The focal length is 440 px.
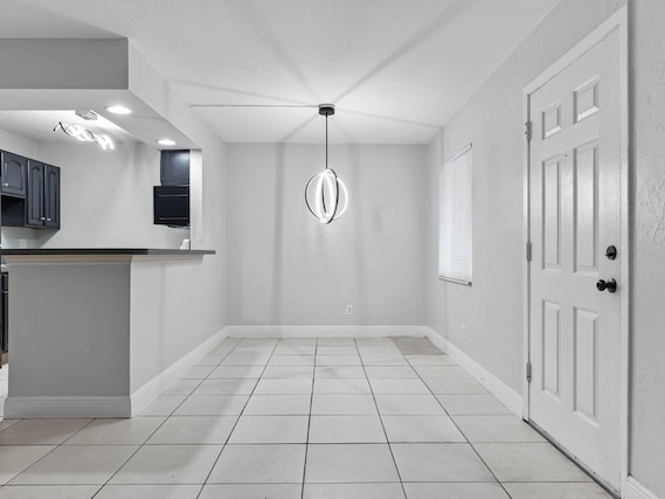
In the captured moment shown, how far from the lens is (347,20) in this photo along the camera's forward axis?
2644 mm

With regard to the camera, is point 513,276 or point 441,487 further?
point 513,276

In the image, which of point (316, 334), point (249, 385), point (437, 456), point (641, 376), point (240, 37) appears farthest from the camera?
point (316, 334)

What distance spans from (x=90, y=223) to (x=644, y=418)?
5935 mm

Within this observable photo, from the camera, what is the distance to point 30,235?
5.47m

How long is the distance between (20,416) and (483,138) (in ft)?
12.6

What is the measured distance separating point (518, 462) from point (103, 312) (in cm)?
258

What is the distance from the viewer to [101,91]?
2941 millimetres

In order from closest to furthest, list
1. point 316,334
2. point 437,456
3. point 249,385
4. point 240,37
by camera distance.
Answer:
point 437,456 < point 240,37 < point 249,385 < point 316,334

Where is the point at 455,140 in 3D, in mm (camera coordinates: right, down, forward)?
(1223, -1084, 4414)

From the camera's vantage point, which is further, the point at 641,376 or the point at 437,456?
the point at 437,456

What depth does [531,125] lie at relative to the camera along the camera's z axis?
8.91 ft

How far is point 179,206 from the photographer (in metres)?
4.78

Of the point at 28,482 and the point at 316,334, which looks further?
the point at 316,334

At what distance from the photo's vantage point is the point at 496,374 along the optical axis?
3273mm

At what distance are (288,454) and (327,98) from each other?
2.95 m

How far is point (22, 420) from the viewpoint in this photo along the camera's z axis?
110 inches

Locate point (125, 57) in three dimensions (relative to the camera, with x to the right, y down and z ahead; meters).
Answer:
(-1.36, -1.26, 2.90)

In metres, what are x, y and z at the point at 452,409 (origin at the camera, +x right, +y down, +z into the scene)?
(0.82, 1.09, 3.00)

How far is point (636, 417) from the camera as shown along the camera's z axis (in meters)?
1.78

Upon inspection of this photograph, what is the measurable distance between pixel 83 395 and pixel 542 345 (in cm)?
287

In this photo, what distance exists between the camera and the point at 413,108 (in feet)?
13.9

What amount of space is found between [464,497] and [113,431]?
78.6 inches
